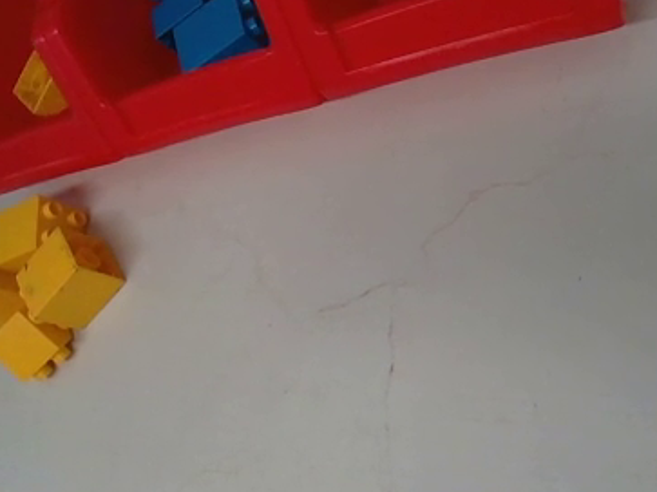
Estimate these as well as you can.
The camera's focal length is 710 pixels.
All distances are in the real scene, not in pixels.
1. Estimate the distance that separates pixel (529, 100) and pixel (78, 304).
24.2 cm
2. Compare the depth of pixel (618, 125) and pixel (37, 76). Which is farther?
pixel (37, 76)
3. Figure out whether pixel (467, 151) or pixel (87, 469) is nearer the camera.
pixel (467, 151)
4. is pixel (78, 304) closer than 20 cm to the camera
(yes/no)
no
5. Estimate the real-world distance between pixel (87, 469) and pixel (618, 125).
29.1 cm
6. Judge whether pixel (384, 413) lies more than 10 cm away from the camera. (yes/no)
yes
7. How far does pixel (529, 100) lie from the point of view of this shot?
27.9 cm
